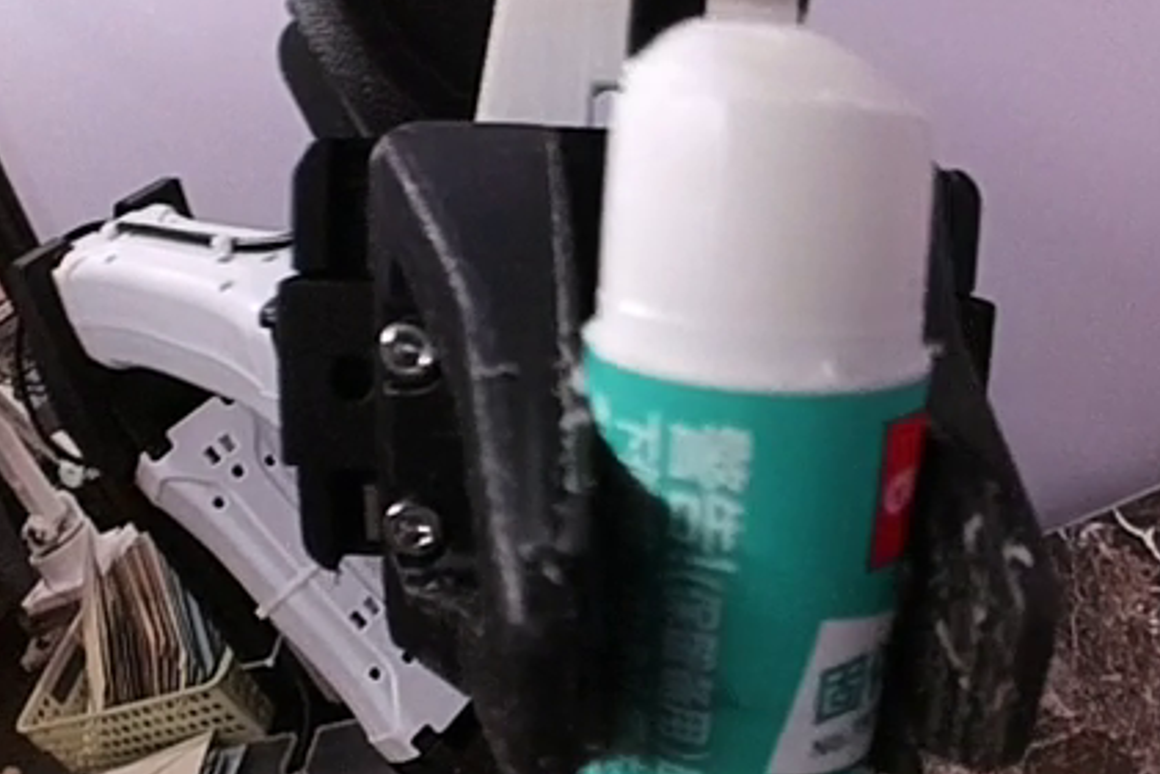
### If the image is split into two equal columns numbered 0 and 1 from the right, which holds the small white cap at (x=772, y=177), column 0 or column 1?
column 0

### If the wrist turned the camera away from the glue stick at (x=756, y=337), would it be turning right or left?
left

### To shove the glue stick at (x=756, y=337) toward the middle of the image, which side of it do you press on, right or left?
right

